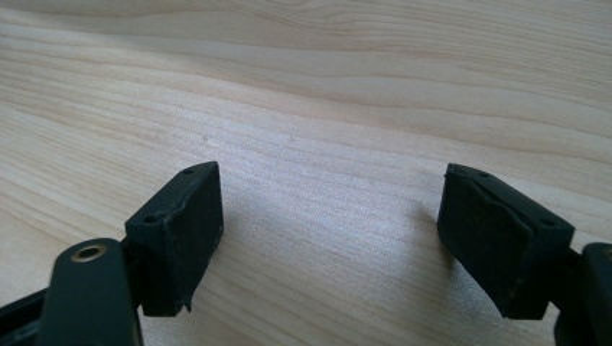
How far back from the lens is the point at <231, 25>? 15.2 centimeters
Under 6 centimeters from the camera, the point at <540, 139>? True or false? False
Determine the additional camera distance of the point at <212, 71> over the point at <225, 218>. 3.1 centimeters
